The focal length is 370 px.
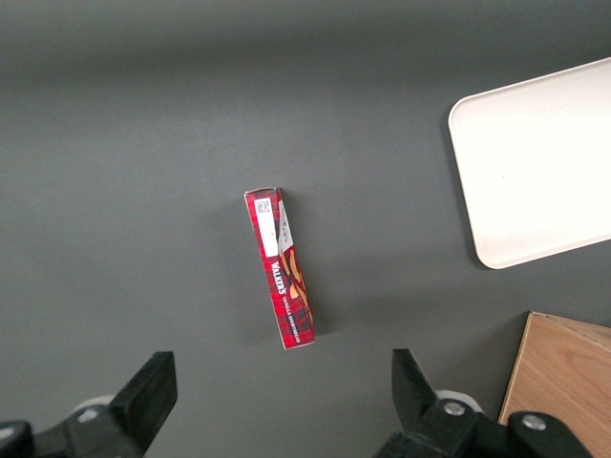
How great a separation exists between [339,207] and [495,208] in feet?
0.778

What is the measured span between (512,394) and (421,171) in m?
0.377

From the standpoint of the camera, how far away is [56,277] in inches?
21.93

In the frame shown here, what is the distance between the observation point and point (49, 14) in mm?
520

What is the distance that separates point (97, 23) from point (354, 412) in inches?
27.47

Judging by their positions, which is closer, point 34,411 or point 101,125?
point 101,125

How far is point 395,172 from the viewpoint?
552mm

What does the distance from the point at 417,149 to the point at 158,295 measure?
1.471ft

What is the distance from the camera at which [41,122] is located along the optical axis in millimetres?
533

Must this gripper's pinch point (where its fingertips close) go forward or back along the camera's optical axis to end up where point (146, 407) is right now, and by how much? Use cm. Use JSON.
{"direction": "back", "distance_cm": 4.2}

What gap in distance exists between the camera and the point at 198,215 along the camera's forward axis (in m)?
0.553

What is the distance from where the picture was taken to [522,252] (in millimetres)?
570

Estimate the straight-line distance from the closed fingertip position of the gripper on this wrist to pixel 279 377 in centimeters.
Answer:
45.4

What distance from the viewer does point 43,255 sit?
553 millimetres

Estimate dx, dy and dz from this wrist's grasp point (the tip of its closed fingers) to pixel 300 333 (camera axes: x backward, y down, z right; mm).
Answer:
(-310, 75, 2)

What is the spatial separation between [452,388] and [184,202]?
0.512m

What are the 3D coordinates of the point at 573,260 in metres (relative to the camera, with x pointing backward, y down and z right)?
(-0.574, 0.041, 0.414)

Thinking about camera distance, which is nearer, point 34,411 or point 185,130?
point 185,130

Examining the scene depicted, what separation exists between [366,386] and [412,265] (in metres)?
0.207

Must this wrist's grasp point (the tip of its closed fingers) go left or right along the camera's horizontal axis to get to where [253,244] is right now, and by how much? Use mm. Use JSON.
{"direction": "left", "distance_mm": 70}

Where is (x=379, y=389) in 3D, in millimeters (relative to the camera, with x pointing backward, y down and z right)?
(-588, 248, 113)

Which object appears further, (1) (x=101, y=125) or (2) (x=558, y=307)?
(2) (x=558, y=307)

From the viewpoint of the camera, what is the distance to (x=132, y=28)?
0.524m

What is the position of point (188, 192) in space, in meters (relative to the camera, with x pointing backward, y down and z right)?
(-0.549, -0.062, -0.178)

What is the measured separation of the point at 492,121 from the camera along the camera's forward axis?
546mm
